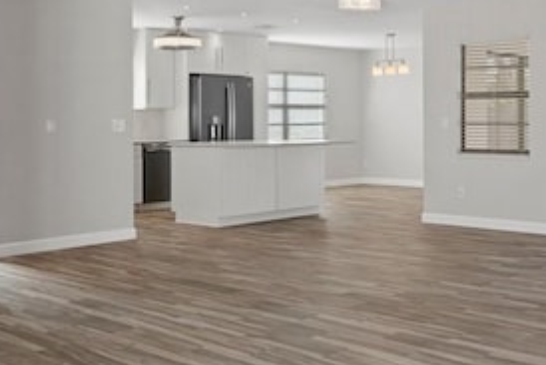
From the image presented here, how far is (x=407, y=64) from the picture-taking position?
14.0 m

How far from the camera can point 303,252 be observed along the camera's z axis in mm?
7451

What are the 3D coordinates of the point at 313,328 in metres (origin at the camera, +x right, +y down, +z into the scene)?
(0.24, 0.83, 4.66)

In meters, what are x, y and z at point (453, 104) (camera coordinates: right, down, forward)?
(2.08, -0.90, 9.11)

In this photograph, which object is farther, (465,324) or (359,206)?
(359,206)

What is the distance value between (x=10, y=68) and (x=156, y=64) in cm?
424

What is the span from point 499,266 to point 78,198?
4205 millimetres

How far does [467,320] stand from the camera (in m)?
4.70

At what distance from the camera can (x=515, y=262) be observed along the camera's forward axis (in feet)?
21.5

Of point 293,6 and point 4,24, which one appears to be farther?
point 293,6

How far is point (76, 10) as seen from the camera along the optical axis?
8306 millimetres

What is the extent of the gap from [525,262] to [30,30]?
5.03m

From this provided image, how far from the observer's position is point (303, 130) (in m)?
14.7

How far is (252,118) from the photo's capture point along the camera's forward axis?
1306 centimetres

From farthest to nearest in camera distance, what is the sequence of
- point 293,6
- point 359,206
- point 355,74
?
1. point 355,74
2. point 359,206
3. point 293,6

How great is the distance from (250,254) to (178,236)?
1.55m

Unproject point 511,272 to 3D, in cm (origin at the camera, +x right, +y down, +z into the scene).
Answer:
(186, 71, 613)

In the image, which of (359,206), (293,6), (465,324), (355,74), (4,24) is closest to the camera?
(465,324)

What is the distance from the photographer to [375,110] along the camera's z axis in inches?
596

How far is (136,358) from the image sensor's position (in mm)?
4231

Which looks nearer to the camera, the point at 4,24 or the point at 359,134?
the point at 4,24

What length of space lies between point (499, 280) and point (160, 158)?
692 centimetres

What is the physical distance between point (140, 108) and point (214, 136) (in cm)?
113
